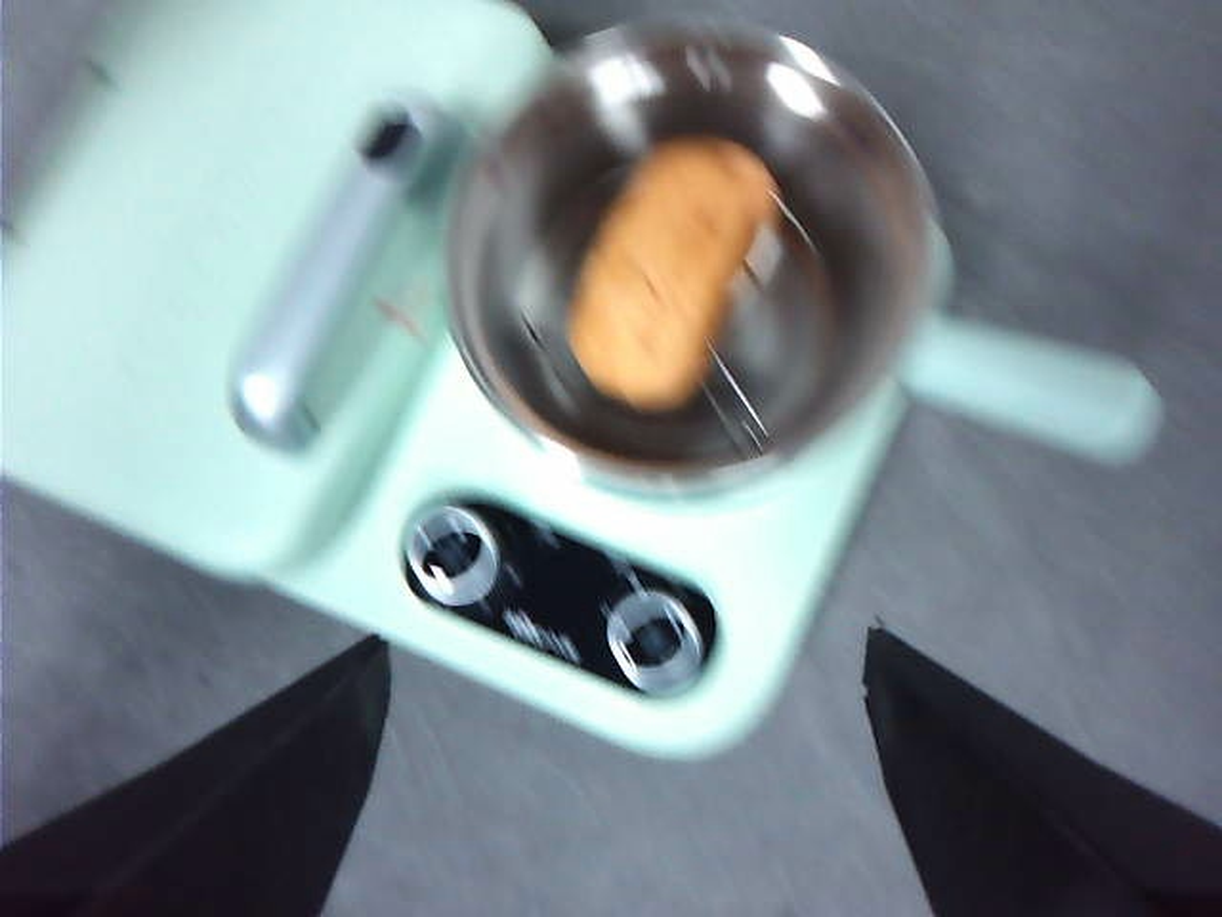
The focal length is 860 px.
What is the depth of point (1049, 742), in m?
0.09
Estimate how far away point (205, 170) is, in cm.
33.2
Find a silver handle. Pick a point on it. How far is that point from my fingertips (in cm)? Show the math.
Where the fingertips would meet: pixel (633, 662), depth ≈ 12.3 cm
Silver handle: pixel (287, 348), depth ≈ 28.8 cm
Ahead = object depth − fingertip depth = 28.8 − 12.3 = 16.5 cm
Right of the fingertips ≈ -11.4 cm
Down from the fingertips ≈ -6.5 cm
Straight-line distance = √(ahead² + right² + down²) = √(16.5² + (-11.4)² + (-6.5)²) = 21.1 cm
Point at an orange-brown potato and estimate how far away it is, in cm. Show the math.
Location: (676, 234)
Opposite edges: (609, 396), (724, 140)
Apparent span = √((724 − 609)² + (396 − 140)²) = 281 px
Physical span ≈ 9.1 cm
Depth = focal length × physical span ÷ apparent span = 860 × 9.1 ÷ 281 = 27.9 cm
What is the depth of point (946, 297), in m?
0.41
